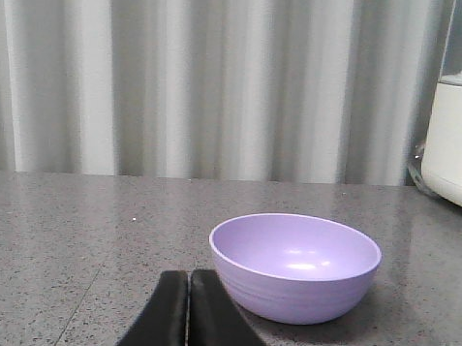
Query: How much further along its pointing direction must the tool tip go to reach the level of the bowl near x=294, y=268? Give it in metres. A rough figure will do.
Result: 0.28 m
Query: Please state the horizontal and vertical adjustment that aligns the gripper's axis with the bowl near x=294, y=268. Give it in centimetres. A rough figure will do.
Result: right: 10 cm; down: 16 cm
